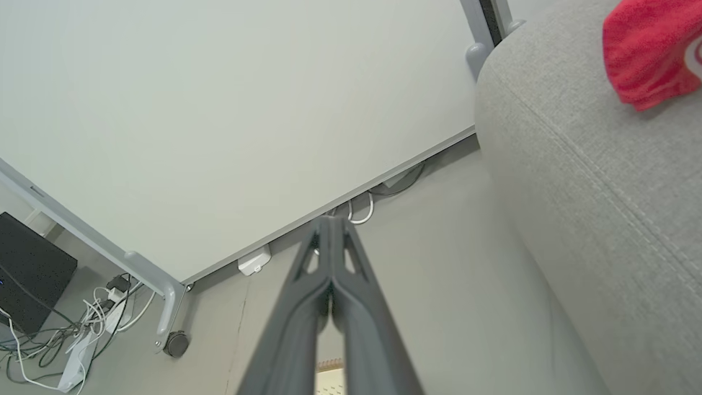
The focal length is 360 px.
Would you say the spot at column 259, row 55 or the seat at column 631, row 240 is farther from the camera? The spot at column 259, row 55.
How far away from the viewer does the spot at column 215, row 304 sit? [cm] 94.8 cm.
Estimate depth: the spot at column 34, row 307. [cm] 153.0 cm.
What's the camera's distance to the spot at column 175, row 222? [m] 0.846 m.
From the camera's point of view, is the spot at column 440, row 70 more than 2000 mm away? No.
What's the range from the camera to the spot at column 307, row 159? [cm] 78.1 cm.
